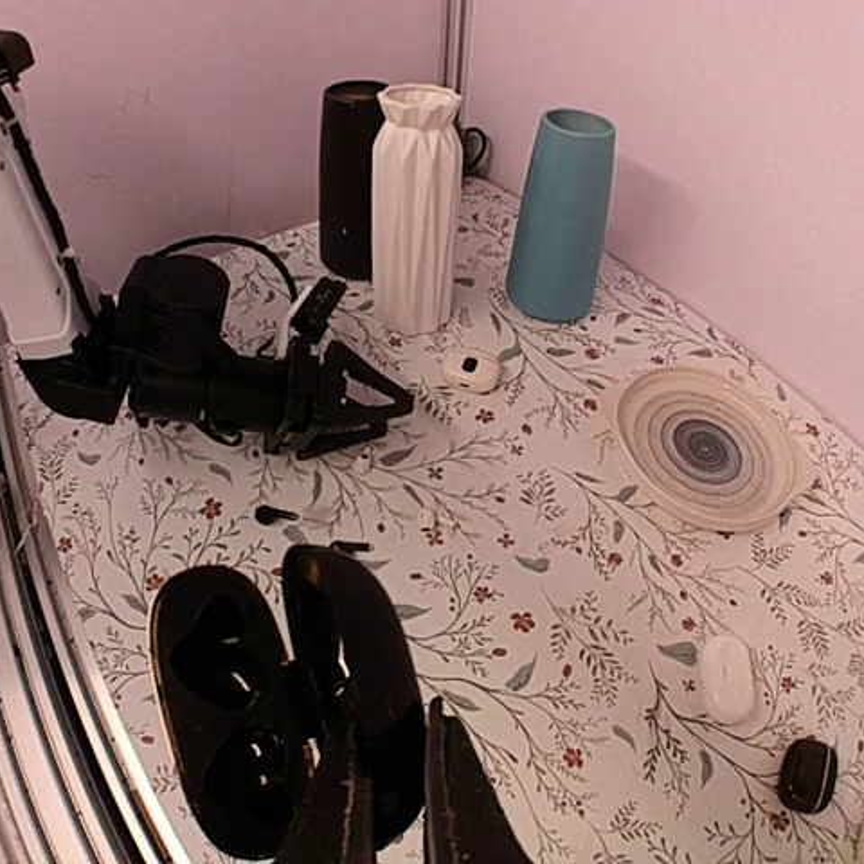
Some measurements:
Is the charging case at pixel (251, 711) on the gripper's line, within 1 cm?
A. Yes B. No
B
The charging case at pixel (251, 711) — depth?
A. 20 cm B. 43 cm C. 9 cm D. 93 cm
C
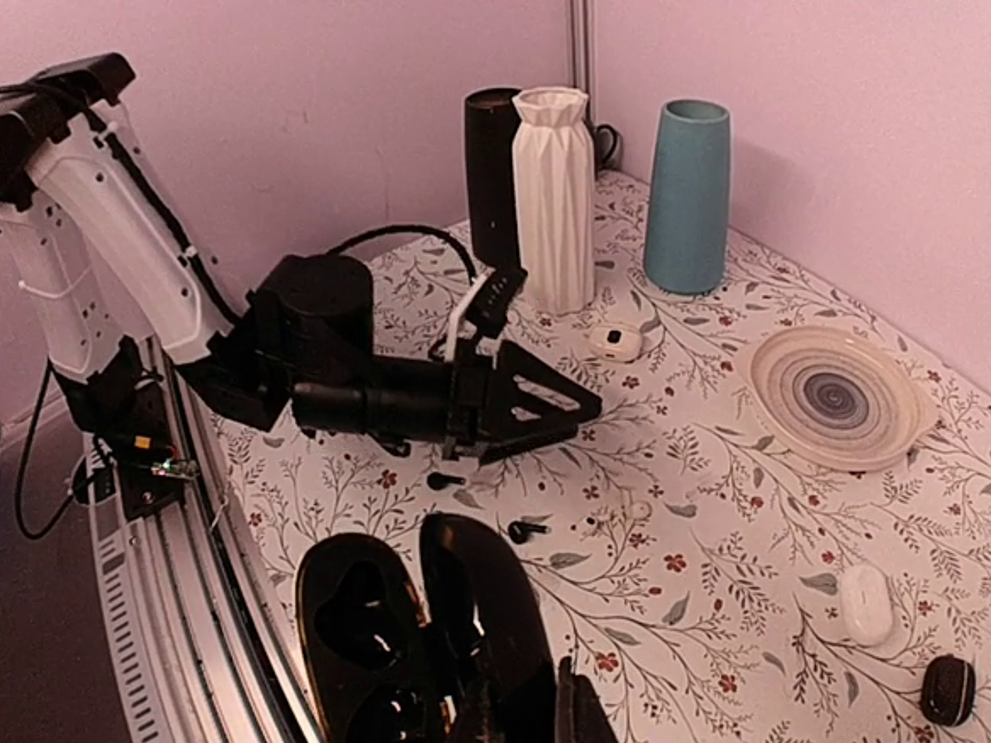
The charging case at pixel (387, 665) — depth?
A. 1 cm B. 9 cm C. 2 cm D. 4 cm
B
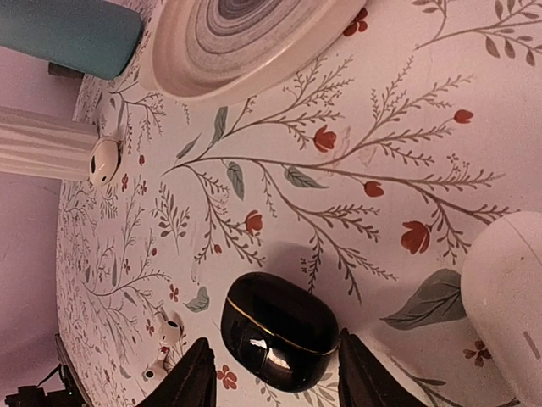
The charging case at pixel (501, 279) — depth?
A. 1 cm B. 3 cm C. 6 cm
C
